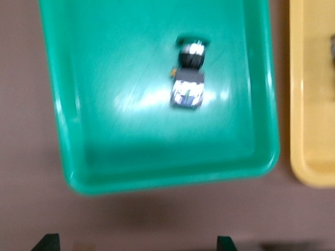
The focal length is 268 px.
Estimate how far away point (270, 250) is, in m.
0.334
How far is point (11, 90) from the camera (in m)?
0.326
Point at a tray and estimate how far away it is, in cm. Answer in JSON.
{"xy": [88, 166], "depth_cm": 33.2}
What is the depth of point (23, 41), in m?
0.320
